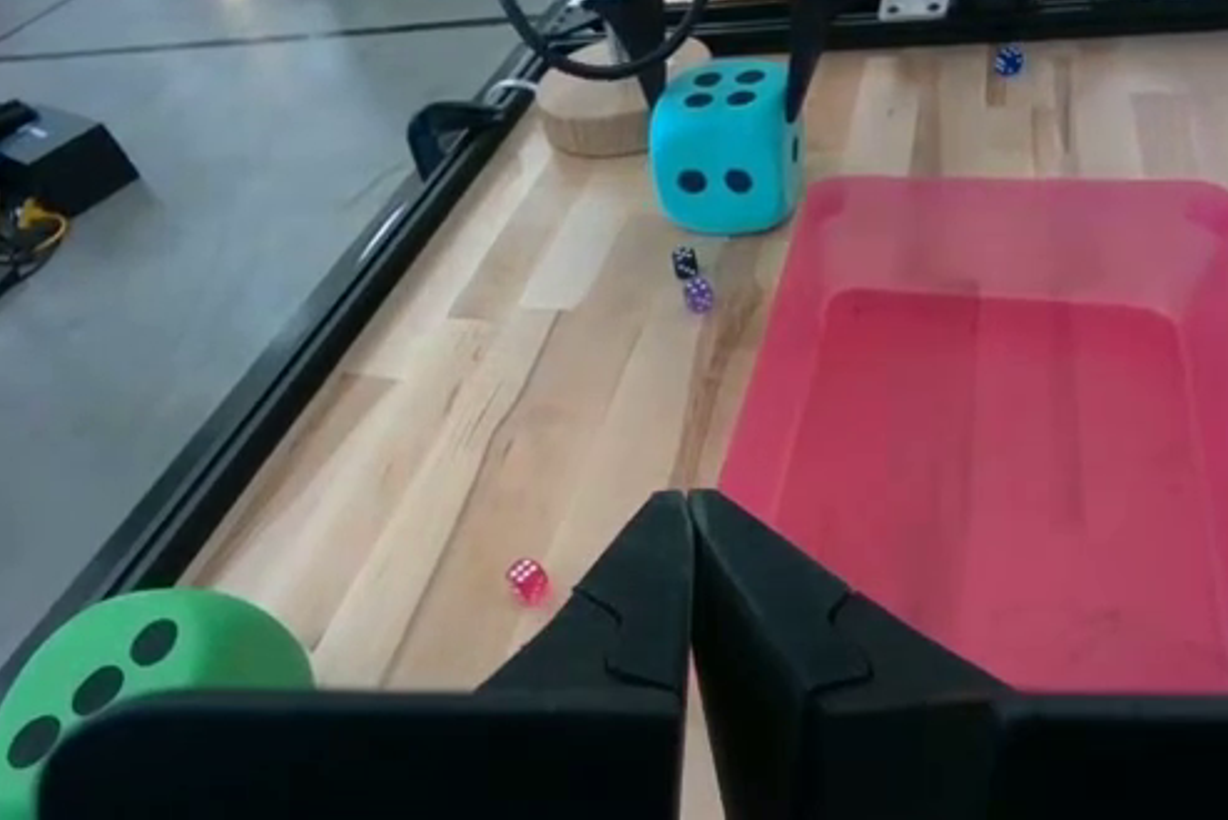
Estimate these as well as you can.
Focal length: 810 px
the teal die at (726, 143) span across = 0.087 metres
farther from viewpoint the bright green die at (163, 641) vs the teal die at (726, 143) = The teal die
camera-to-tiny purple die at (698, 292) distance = 0.461 metres
